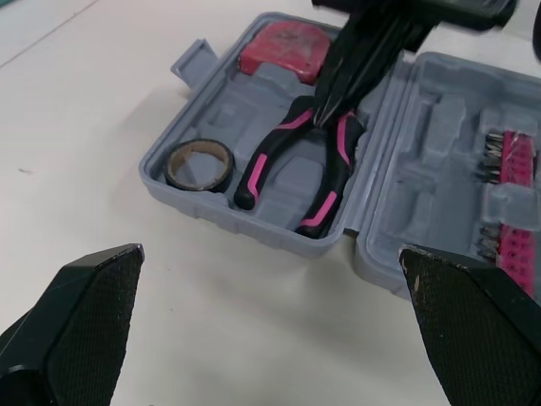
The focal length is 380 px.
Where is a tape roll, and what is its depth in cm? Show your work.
Position in the image: (183, 152)
Opposite edges: (166, 163), (233, 166)
Span in the image = √((233 − 166)² + (166 − 163)²) = 67 px
Actual span ≈ 4.2 cm
Distance from the camera = focal length × actual span ÷ span in the image = 380 × 4.2 ÷ 67 = 23.8 cm
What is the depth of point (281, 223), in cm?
21.4
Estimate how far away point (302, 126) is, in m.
0.236
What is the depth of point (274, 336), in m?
0.184
